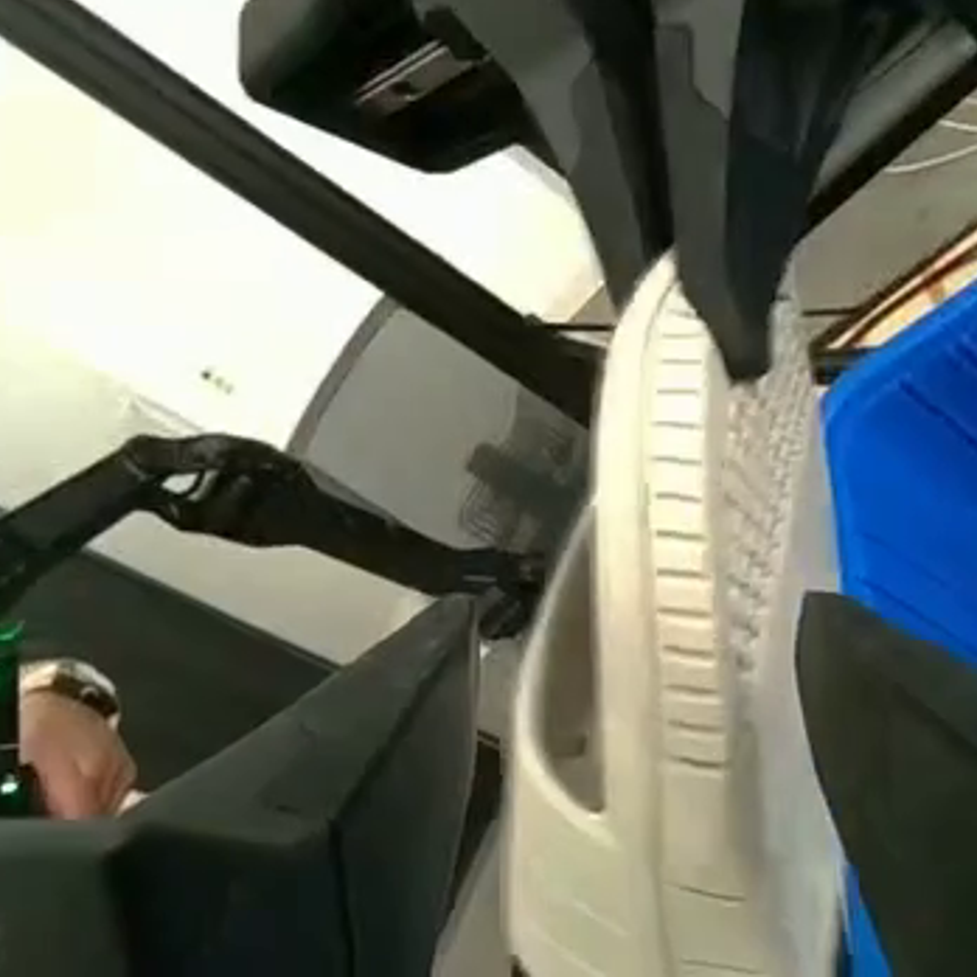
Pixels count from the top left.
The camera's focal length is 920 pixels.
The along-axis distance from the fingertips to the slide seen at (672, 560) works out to 0.021 meters.
